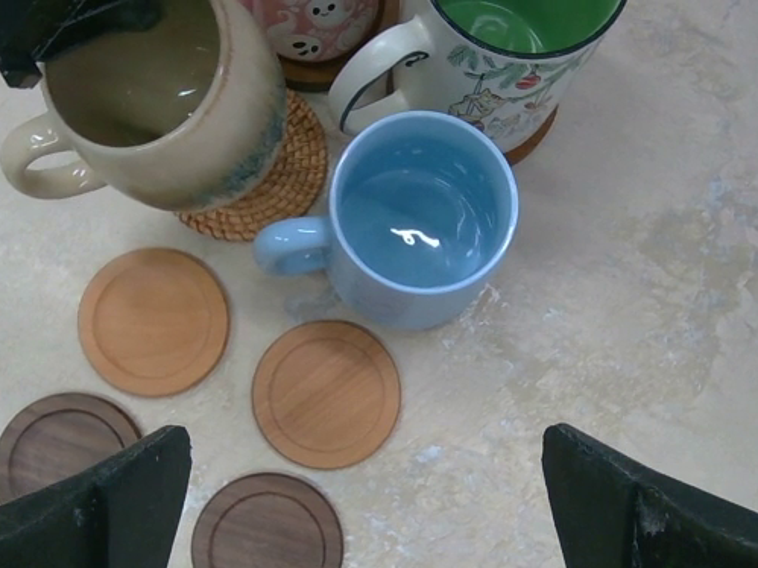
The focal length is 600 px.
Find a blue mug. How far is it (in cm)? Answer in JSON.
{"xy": [421, 220], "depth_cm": 36.7}
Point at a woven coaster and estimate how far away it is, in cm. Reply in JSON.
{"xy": [300, 167], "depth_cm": 37.0}
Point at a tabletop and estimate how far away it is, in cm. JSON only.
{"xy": [664, 274], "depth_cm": 38.5}
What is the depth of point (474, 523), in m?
0.37
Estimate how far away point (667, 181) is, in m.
0.39
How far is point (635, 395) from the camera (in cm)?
37.9
